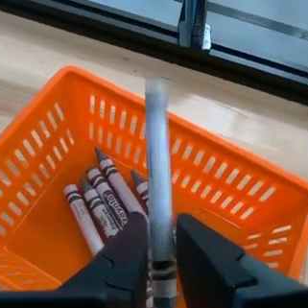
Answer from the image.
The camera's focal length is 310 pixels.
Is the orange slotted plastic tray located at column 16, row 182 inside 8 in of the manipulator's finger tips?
Yes
